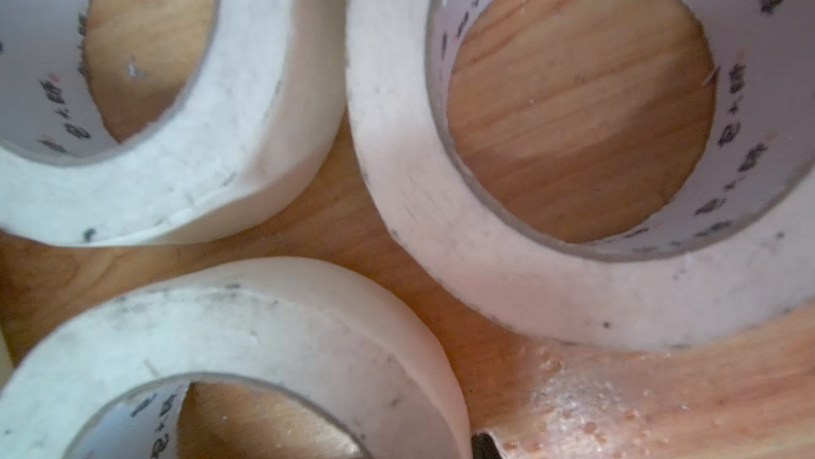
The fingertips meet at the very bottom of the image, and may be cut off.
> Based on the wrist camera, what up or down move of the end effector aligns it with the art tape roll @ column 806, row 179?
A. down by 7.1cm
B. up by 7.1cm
B
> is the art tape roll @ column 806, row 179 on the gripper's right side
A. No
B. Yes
B
